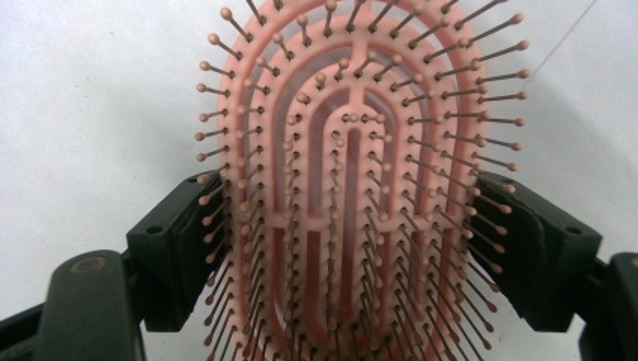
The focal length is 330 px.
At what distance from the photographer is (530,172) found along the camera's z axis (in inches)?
3.83

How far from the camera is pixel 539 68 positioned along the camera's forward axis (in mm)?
91

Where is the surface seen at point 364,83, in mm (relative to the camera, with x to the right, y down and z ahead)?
(10, -21, 70)

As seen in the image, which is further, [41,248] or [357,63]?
[41,248]

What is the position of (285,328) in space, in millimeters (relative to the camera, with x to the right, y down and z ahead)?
(-8, 38, 82)

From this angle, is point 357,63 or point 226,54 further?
point 226,54

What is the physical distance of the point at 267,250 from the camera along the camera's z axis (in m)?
0.08

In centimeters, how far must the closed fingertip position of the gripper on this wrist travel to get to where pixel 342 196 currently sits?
3.7

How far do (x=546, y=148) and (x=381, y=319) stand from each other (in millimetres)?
70

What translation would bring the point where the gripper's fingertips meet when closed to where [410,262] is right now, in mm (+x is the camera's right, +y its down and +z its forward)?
(14, 14, -32)

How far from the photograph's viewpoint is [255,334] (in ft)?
0.27

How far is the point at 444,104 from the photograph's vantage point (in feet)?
0.23

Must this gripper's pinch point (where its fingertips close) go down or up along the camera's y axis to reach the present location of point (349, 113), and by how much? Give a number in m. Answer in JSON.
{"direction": "up", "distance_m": 0.021}

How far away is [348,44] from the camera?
6.8 centimetres

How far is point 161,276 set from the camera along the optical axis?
0.06 meters

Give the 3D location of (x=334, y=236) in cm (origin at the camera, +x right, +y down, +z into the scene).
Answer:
(0.4, 1.3, 7.7)

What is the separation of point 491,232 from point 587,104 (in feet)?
0.17

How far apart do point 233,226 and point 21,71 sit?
3.13 inches

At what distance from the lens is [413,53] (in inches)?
2.69

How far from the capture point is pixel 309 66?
0.07 metres

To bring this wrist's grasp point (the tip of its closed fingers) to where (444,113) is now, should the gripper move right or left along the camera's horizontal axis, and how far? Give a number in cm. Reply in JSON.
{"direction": "right", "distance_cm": 1.9}

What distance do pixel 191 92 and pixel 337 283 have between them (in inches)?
2.63

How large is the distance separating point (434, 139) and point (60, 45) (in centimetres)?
10.5

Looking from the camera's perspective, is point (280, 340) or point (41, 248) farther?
point (41, 248)

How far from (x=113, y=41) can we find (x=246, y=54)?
50mm
